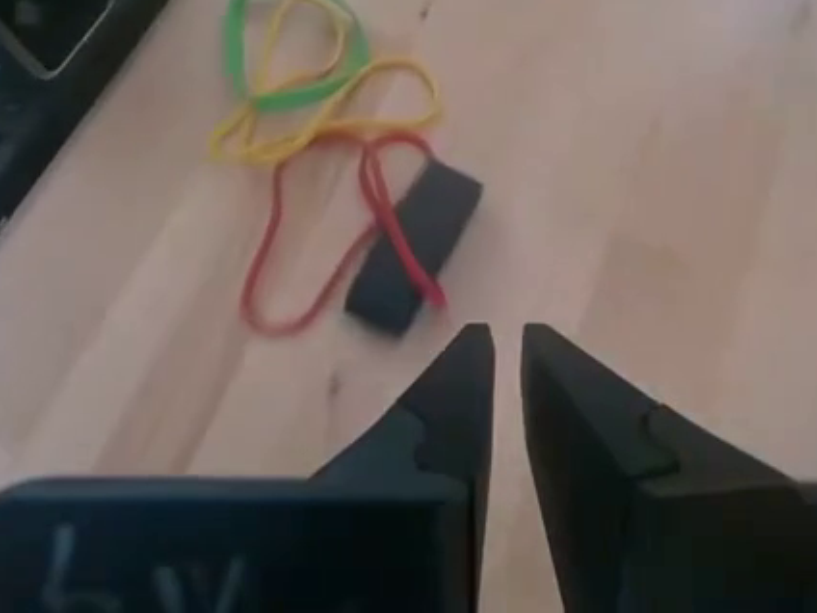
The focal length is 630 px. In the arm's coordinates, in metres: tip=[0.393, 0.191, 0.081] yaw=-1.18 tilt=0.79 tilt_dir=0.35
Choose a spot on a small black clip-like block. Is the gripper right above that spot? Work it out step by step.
Small black clip-like block: at (434, 209)
Where the gripper would land: (464, 444)
Gap right in the image ≈ -0.010 m
Gap up in the image ≈ 0.069 m
Image right, in the arm's axes = (cos(yaw), sin(yaw)) = (cos(-1.18), sin(-1.18)) = (0.381, -0.925)
Image up, in the arm's axes = (-sin(yaw), cos(yaw)) = (0.925, 0.381)
Move = gap right × image right + gap up × image up = -0.010 × (0.381, -0.925) + 0.069 × (0.925, 0.381) = (0.060, 0.036) m
Goal = tip + move = (0.393, 0.191) + (0.060, 0.036) = (0.453, 0.227) m
Distance to move = √(0.060² + 0.036²) = 0.070 m
Lined up (within 0.02 m)? 0.070 ≥ 0.02, so no
